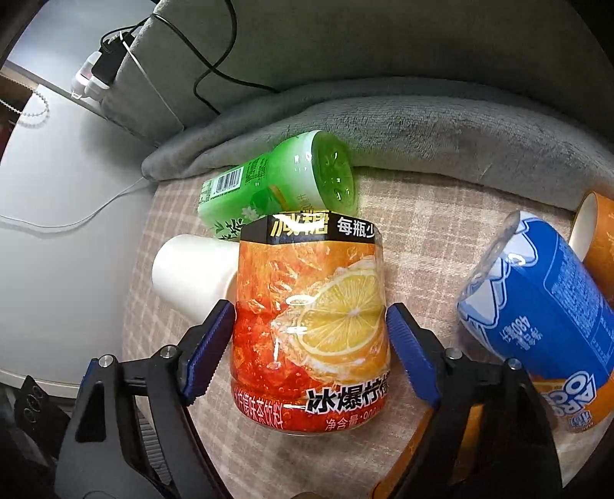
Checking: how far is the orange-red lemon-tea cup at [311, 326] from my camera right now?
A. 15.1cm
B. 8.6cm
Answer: B
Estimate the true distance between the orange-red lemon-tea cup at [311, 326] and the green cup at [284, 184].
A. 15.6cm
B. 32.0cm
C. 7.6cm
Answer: C
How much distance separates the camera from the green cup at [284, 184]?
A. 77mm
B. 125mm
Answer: B
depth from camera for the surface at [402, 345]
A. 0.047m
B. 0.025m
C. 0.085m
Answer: C
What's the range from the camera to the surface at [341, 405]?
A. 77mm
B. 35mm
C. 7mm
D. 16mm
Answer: A
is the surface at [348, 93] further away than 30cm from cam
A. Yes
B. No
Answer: B
